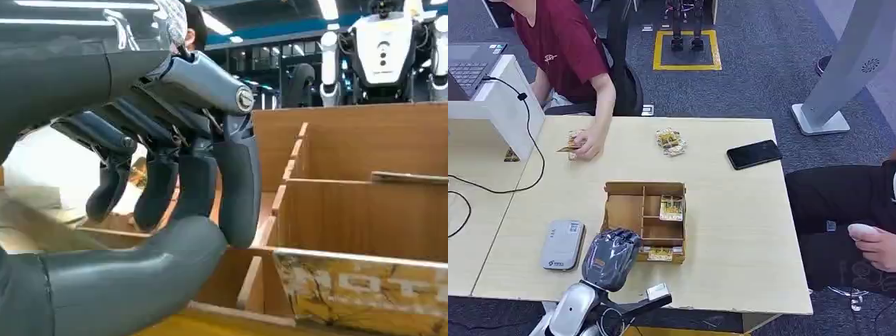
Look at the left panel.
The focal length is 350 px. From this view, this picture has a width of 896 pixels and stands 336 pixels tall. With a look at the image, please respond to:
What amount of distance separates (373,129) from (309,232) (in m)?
0.095

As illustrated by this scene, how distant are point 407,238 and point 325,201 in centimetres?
4.2

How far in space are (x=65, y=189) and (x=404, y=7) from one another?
72.47 inches

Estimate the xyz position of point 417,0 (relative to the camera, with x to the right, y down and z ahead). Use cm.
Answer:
(95.0, -82.3, 169.1)

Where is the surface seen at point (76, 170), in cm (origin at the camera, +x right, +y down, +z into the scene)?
(-24.4, 0.5, 57.0)

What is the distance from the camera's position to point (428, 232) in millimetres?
158

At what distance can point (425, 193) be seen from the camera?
15.5cm

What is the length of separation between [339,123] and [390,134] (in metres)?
0.033

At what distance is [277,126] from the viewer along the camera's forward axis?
256mm

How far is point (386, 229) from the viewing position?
0.165 metres

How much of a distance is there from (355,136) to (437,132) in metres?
0.048

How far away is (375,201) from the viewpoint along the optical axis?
164mm

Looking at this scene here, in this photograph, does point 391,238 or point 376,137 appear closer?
point 391,238

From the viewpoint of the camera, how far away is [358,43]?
1.800 m

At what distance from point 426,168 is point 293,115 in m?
0.093

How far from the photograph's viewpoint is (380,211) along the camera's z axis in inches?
6.48

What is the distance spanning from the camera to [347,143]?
23.8 centimetres

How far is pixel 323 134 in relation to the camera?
0.244 meters

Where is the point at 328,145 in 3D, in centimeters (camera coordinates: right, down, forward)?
(7.4, -1.6, 24.4)
